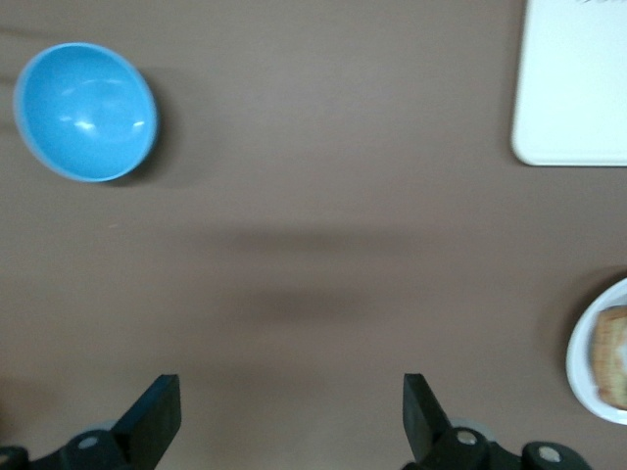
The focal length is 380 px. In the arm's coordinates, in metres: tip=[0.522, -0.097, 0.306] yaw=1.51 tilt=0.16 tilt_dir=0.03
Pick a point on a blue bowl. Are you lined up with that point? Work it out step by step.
Blue bowl: pixel (83, 105)
Going straight down, the gripper lands at: (304, 227)
Offset right in the picture ≈ -0.238 m
Offset up in the picture ≈ 0.145 m
Picture right, in the arm's axes = (cos(yaw), sin(yaw)) = (cos(1.51), sin(1.51)) = (0.061, 0.998)
Picture up, in the arm's axes = (-sin(yaw), cos(yaw)) = (-0.998, 0.061)
Move = offset right * picture right + offset up * picture up = -0.238 * (0.061, 0.998) + 0.145 * (-0.998, 0.061) = (-0.159, -0.229) m
New position = tip + move = (0.522, -0.097) + (-0.159, -0.229) = (0.363, -0.326) m
Length of the move = sqrt((-0.159)^2 + (-0.229)^2) = 0.279 m
Lined up (within 0.02 m)? 0.279 >= 0.02, so no
